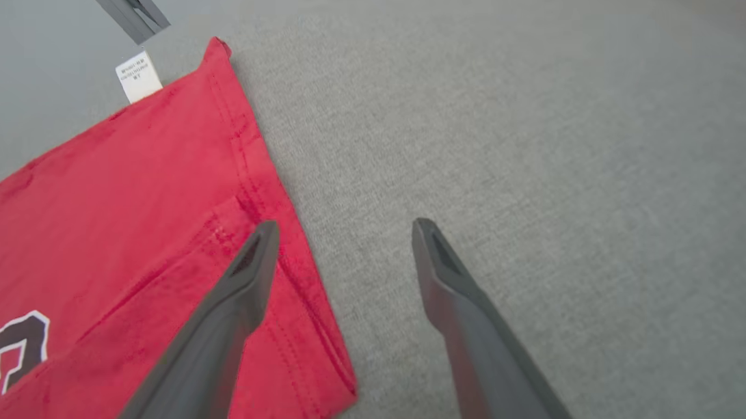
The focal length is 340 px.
1. Determine whether the label is narrower than 1cm.
no
2. Which sits closer to the camera, the label or the jersey, in this frame?
Going with the jersey.
3. Find the distance between the jersey and the label. Report lengths in cm. A rough figure will do.
Approximately 9cm.
